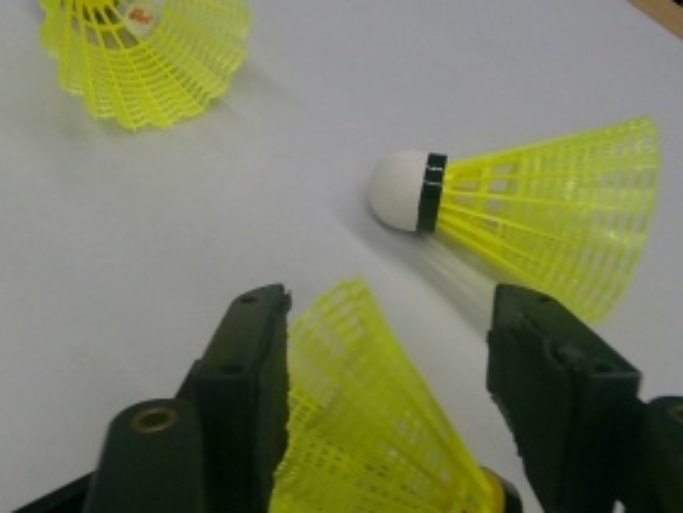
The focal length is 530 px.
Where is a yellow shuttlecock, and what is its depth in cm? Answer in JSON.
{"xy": [149, 54], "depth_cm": 19.0}
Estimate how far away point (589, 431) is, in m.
0.07
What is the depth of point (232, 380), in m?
0.07
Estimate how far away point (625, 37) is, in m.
0.30
